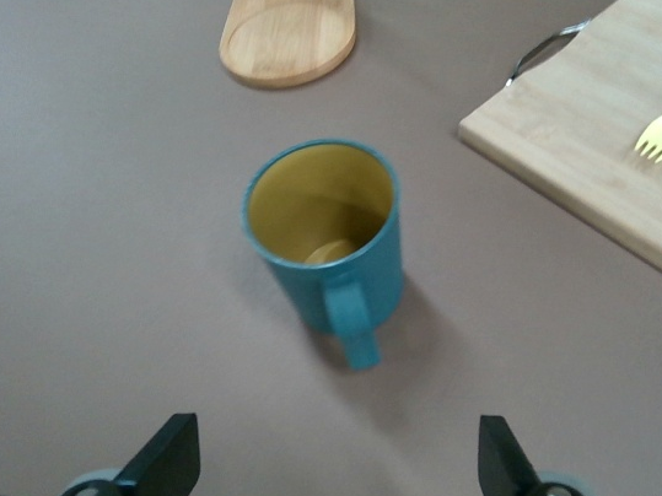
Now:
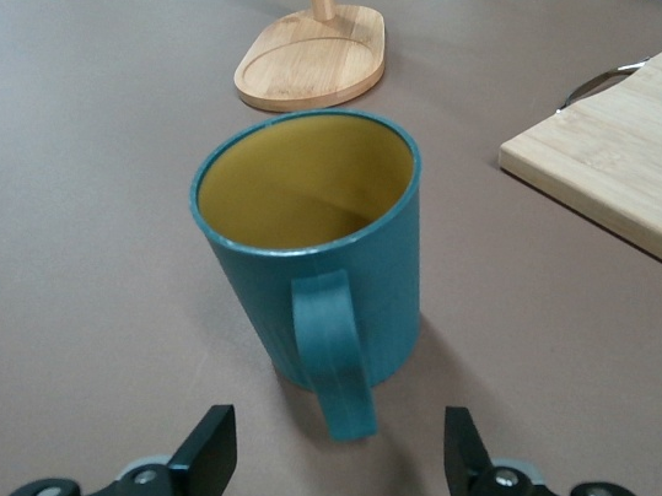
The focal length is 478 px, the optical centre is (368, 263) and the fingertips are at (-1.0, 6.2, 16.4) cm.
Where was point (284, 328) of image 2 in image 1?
[315, 305]
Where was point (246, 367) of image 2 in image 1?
[281, 322]
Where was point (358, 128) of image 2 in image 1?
[350, 153]
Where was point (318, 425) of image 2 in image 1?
[340, 359]
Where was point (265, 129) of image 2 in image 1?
[283, 158]
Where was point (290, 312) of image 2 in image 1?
[321, 299]
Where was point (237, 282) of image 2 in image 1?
[278, 278]
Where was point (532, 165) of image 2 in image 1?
[484, 140]
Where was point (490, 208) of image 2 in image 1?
[453, 177]
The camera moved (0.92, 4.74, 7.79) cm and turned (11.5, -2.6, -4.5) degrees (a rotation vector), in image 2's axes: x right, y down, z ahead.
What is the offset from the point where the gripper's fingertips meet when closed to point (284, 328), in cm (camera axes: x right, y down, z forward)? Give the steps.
Match in image 1: (315, 305)
Lens distortion: small
With the camera's turn undone = (315, 305) rotated by (-11.5, 2.6, 4.5) degrees = (328, 401)
Shift in y = 401 - 328 = 73 px
Pixels from centre = 401 - 263 = 138 px
Depth = (focal length × move down - pixels from centre × move ahead) / shift = (478 × 4.74 - 138 × 7.79) / 73 = (2265.72 - 1075.02) / 73 = 1190.7 / 73 = 16.3 cm
Right of the camera = (x - centre x) × depth / focal length = (284 - 368) × 16.3 / 478 = -2.9 cm
Down from the camera = (y - centre y) × depth / focal length = (328 - 263) × 16.3 / 478 = 2.2 cm
From the fingertips = (right, down, depth) - fingertips = (-2.9, 2.2, 16.3) - (-1.0, 6.2, 16.4) = (-1.9, -4.0, -0.1) cm
Between the fingers? no
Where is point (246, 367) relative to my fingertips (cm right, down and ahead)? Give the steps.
Match in image 1: (281, 322)
Lens distortion: small
With the camera's turn undone = (281, 322) rotated by (-11.5, 2.6, 4.5) degrees = (292, 416)
Shift in y = 416 - 367 = 49 px
Pixels from centre = 416 - 263 = 153 px
Depth = (focal length × move down - pixels from centre × move ahead) / shift = (478 × 4.74 - 153 × 7.79) / 49 = (2265.72 - 1191.87) / 49 = 1073.85 / 49 = 21.9 cm
Right of the camera = (x - centre x) × depth / focal length = (246 - 368) × 21.9 / 478 = -5.6 cm
Down from the camera = (y - centre y) × depth / focal length = (367 - 263) × 21.9 / 478 = 4.8 cm
From the fingertips = (right, down, depth) - fingertips = (-5.6, 4.8, 21.9) - (-1.0, 6.2, 16.4) = (-4.6, -1.4, 5.5) cm
Between the fingers? no
